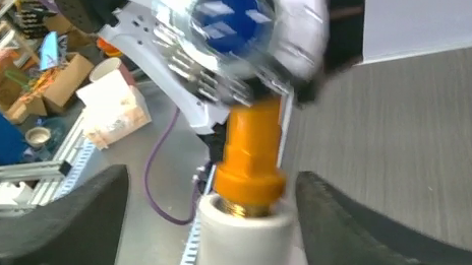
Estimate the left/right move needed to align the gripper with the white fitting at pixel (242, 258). Right by 0.4 inches.
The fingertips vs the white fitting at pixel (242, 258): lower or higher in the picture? Higher.
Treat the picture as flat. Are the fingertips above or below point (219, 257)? Above.
